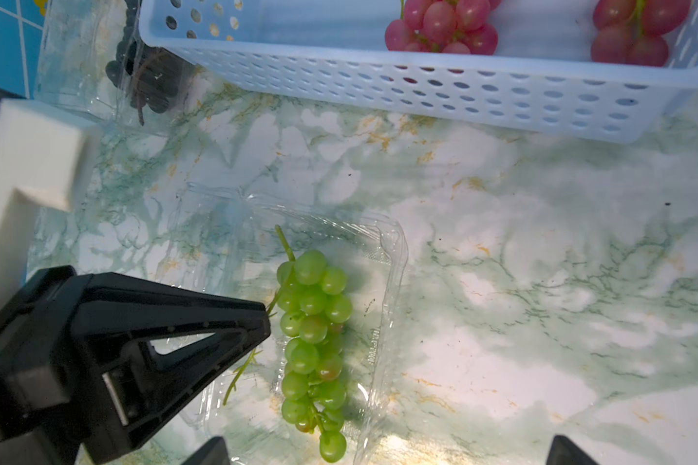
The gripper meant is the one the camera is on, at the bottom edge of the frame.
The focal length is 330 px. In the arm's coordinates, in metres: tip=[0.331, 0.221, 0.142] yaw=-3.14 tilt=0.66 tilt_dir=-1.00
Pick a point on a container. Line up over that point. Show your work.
Container: pixel (226, 219)
Going straight down, the gripper lands at: (457, 367)
Error right in the image ≈ -0.212 m
Error up in the image ≈ 0.109 m
Image right, in the arm's axes = (cos(yaw), sin(yaw)) = (cos(-3.14), sin(-3.14)) = (-1.000, -0.002)
Image up, in the arm's axes = (-sin(yaw), cos(yaw)) = (0.002, -1.000)
Move = error right × image right + error up × image up = -0.212 × (-1.000, -0.002) + 0.109 × (0.002, -1.000) = (0.212, -0.109) m
Target = tip + move = (0.331, 0.221) + (0.212, -0.109) = (0.543, 0.112) m
Length of the move = √(0.212² + (-0.109)²) = 0.238 m
Lined up before the move (within 0.02 m)? 0.238 ≥ 0.02, so no
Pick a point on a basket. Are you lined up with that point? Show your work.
Basket: pixel (255, 12)
Going straight down, the gripper lands at: (457, 367)
Error right in the image ≈ -0.176 m
Error up in the image ≈ 0.282 m
Image right, in the arm's axes = (cos(yaw), sin(yaw)) = (cos(-3.14), sin(-3.14)) = (-1.000, -0.002)
Image up, in the arm's axes = (-sin(yaw), cos(yaw)) = (0.002, -1.000)
Move = error right × image right + error up × image up = -0.176 × (-1.000, -0.002) + 0.282 × (0.002, -1.000) = (0.177, -0.282) m
Target = tip + move = (0.331, 0.221) + (0.177, -0.282) = (0.508, -0.061) m
Length of the move = √(0.177² + (-0.282)²) = 0.333 m
Lined up (within 0.02 m)? 0.333 ≥ 0.02, so no
